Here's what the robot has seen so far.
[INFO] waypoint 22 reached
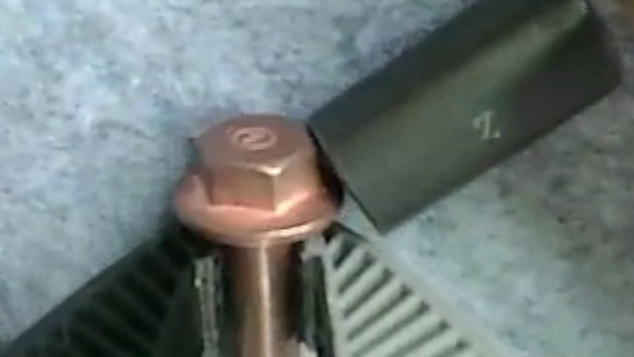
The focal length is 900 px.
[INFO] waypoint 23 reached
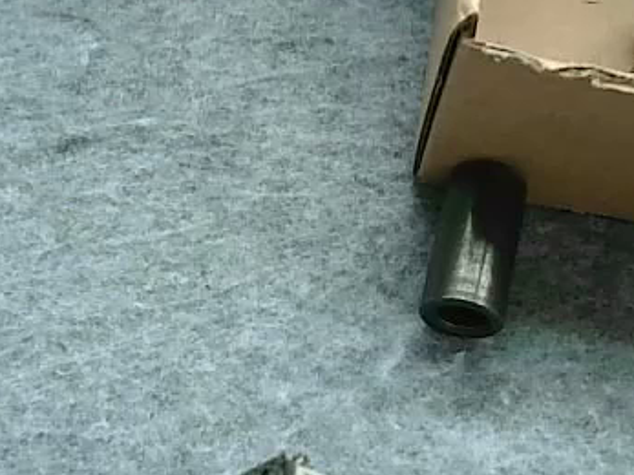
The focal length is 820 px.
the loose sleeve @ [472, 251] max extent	1.5 inches
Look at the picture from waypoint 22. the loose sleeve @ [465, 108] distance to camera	4.1 inches
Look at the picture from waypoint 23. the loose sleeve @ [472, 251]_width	0.7 inches
